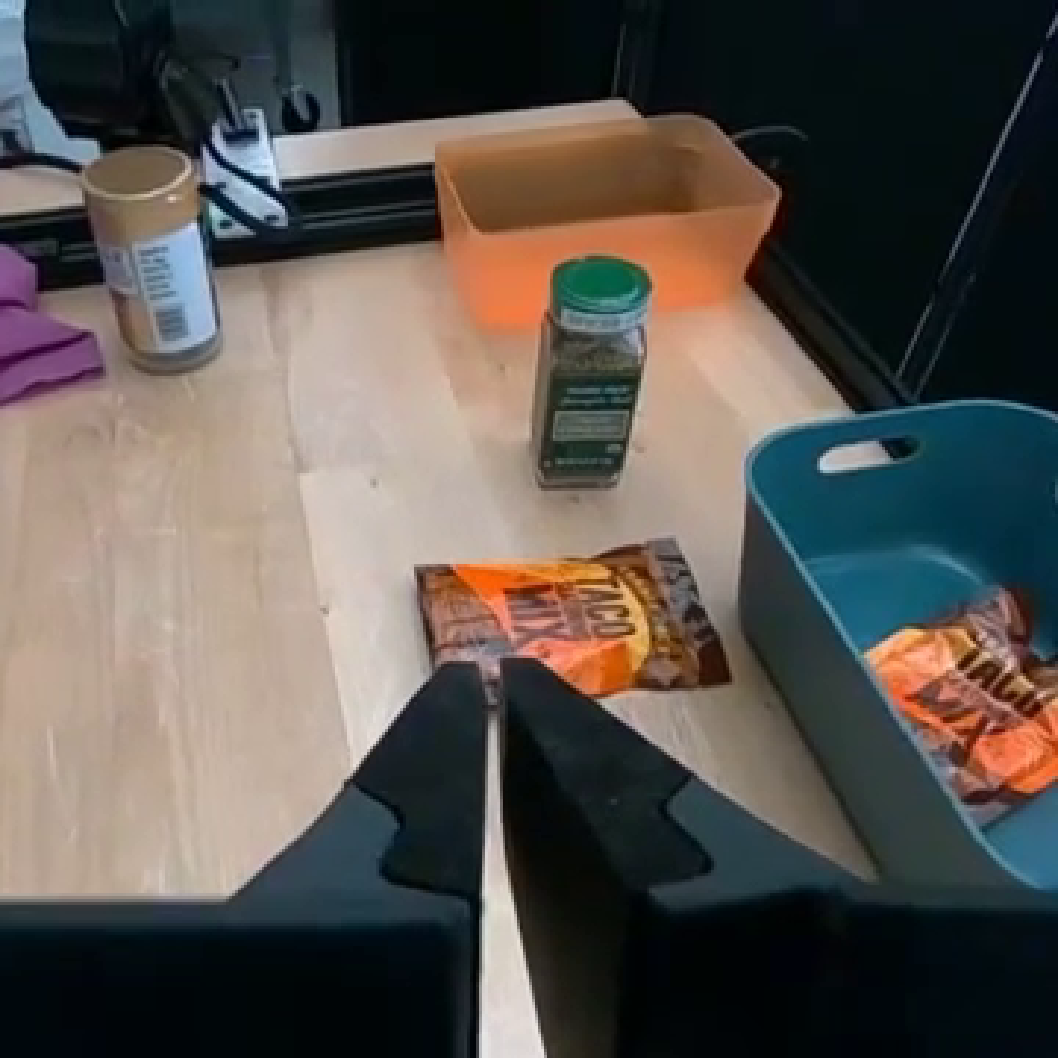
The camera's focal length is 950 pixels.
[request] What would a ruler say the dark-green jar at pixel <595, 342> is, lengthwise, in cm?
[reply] It's 11.2 cm long.
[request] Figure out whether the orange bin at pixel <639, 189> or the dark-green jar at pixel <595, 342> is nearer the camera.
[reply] The dark-green jar is nearer the lens.
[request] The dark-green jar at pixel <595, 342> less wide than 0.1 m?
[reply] yes
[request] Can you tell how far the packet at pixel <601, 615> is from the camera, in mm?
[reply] It's 404 mm away.
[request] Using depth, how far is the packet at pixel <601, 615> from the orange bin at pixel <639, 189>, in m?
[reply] That's roughly 0.380 m.
